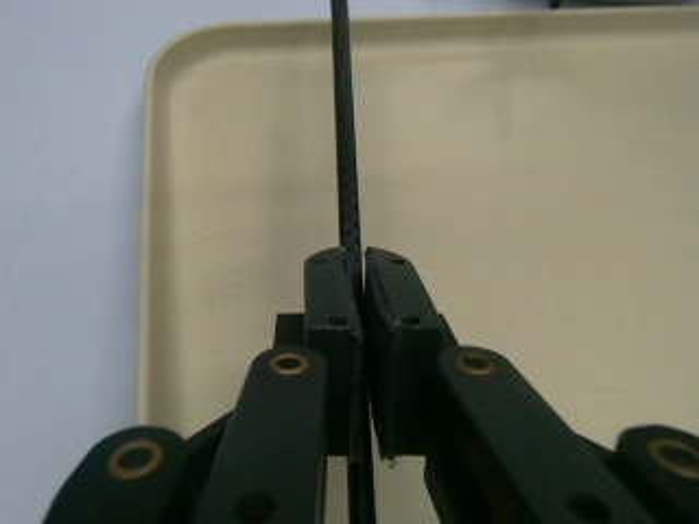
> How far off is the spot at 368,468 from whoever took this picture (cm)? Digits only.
8.3
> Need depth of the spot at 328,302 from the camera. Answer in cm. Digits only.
8.2
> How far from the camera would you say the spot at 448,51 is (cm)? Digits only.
22.0
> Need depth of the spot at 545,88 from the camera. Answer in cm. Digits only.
21.3
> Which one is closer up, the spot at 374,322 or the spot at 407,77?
spot at 374,322
